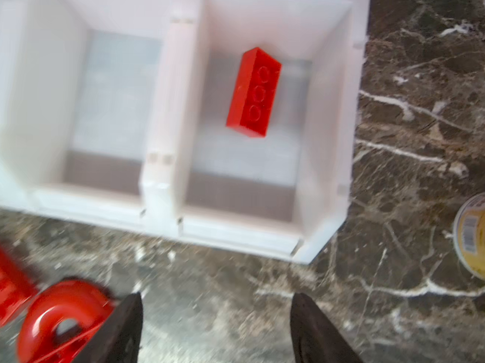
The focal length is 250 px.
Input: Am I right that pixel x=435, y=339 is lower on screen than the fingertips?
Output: yes
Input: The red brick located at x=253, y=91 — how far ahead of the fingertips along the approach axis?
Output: 14.9 cm
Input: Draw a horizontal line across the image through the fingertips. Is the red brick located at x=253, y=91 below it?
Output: no
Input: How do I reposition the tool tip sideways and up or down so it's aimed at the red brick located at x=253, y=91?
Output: right: 3.1 cm and up: 4.4 cm
